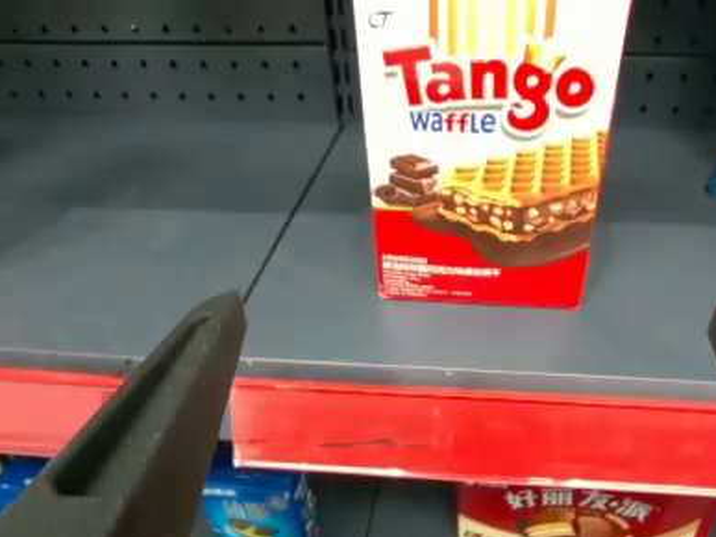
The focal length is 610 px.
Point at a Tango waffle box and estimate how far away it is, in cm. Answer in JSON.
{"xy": [489, 73], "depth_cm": 24.7}
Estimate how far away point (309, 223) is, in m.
0.374
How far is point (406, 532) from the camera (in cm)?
67.1
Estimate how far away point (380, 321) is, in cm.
29.9
